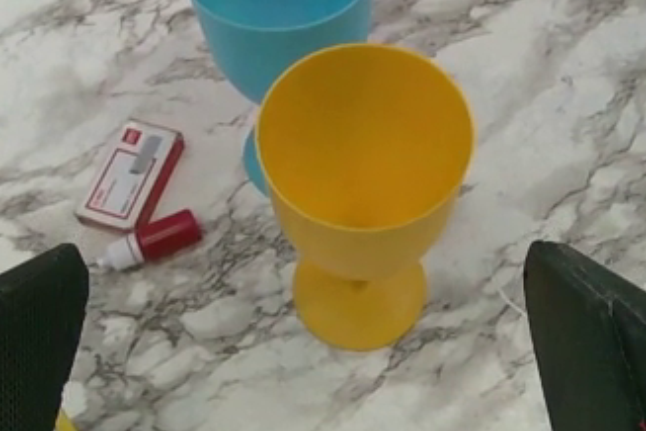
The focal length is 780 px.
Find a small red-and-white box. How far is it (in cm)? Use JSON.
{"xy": [135, 165], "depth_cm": 46.1}
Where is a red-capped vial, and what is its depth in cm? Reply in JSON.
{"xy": [174, 232], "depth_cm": 43.8}
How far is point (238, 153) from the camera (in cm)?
48.1
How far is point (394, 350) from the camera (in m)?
0.417
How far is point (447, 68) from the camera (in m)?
0.510
